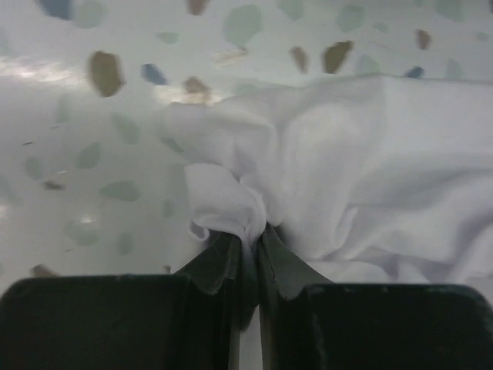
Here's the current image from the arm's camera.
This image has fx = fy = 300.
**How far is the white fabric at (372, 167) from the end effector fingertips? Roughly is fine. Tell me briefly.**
The white fabric at (372, 167) sits 7 centimeters from the gripper's fingertips.

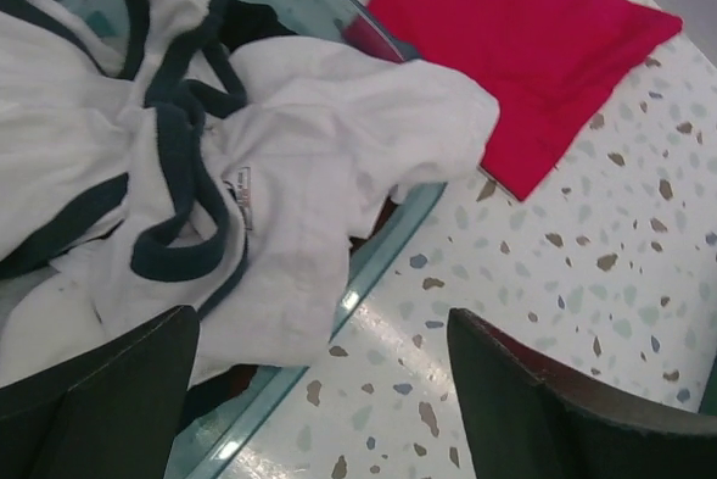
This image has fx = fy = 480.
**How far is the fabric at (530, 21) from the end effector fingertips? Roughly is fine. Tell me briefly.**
The fabric at (530, 21) sits 40 centimeters from the gripper's fingertips.

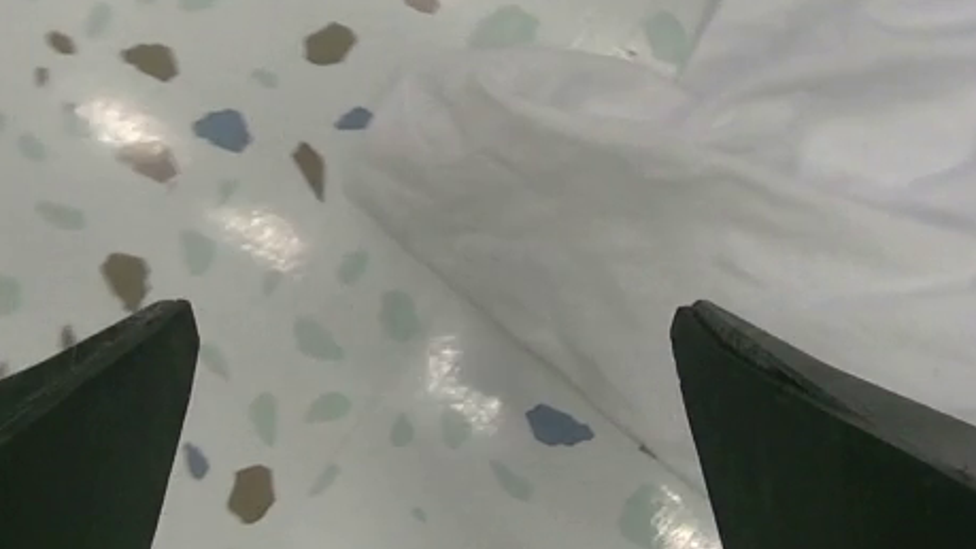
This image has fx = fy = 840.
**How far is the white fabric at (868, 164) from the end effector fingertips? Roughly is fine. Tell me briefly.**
The white fabric at (868, 164) sits 15 centimeters from the gripper's fingertips.

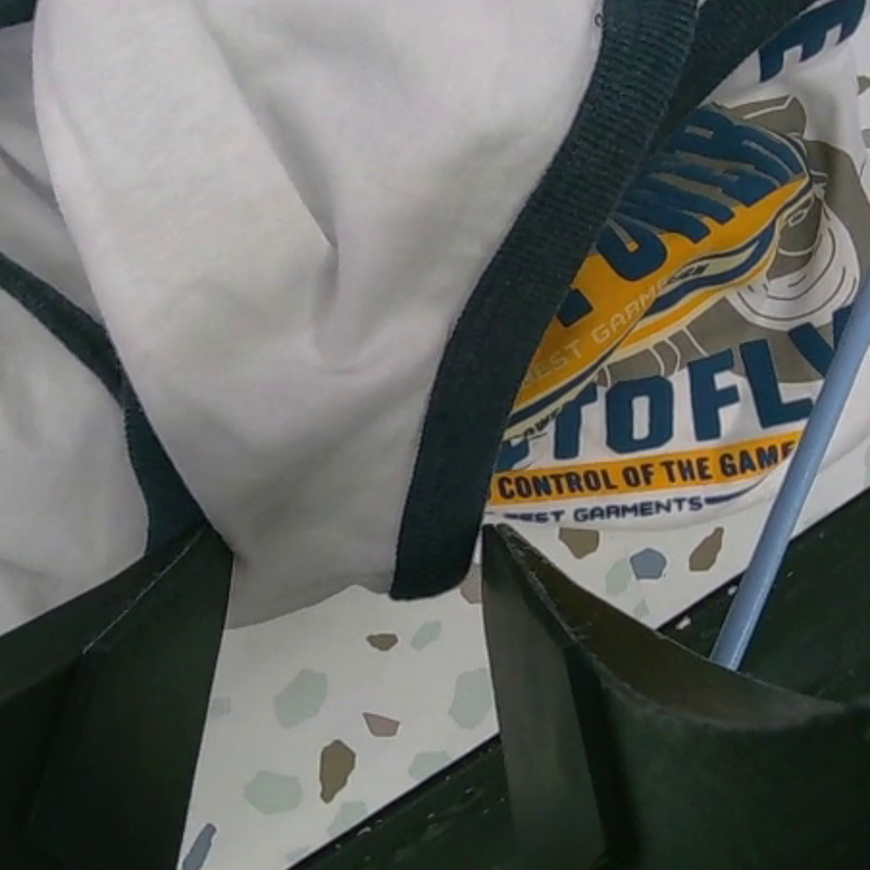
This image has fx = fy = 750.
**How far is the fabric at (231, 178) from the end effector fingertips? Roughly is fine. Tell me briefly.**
The fabric at (231, 178) sits 7 centimeters from the gripper's fingertips.

